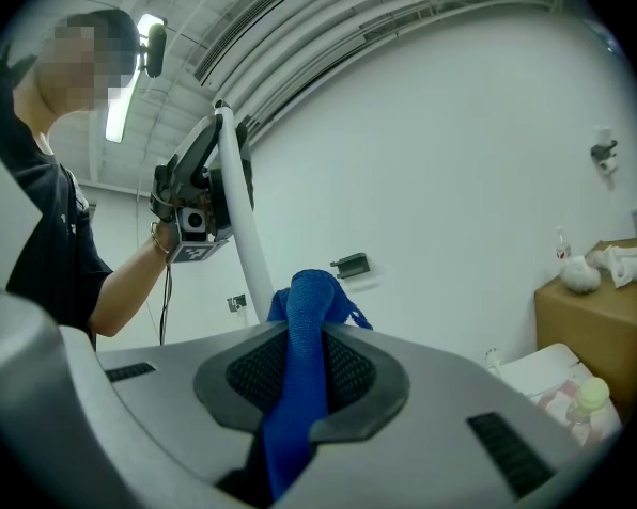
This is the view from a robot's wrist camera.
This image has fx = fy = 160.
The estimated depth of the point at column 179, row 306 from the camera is 1.77 m.
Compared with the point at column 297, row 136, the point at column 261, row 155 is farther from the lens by 0.24 m.
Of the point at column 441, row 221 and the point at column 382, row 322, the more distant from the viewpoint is the point at column 382, row 322.
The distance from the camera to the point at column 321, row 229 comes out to 1.01 m.
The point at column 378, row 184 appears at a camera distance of 0.82 m.
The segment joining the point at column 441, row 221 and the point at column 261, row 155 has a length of 1.61 m.
